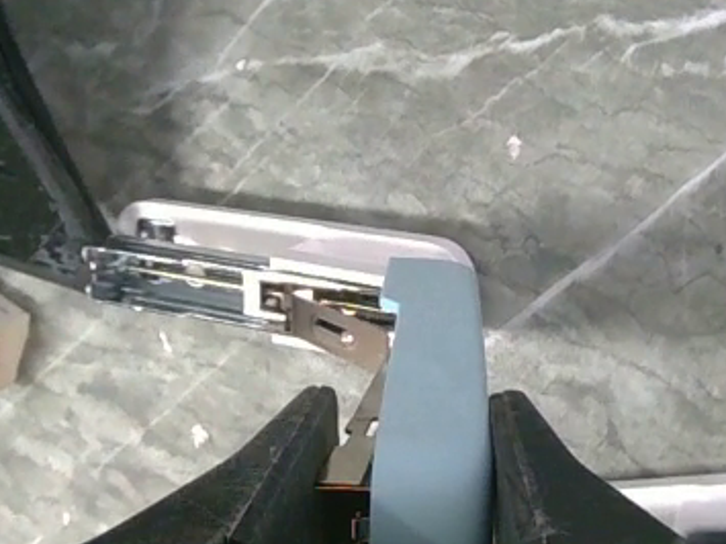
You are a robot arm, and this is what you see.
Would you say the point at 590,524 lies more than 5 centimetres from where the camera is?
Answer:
yes
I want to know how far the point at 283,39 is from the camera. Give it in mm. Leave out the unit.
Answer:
237
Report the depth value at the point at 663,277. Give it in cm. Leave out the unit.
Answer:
20.3
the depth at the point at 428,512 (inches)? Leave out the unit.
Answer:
4.5
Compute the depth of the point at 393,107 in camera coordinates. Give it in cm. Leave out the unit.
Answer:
22.6
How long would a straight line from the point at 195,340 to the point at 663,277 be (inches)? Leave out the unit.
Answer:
5.4
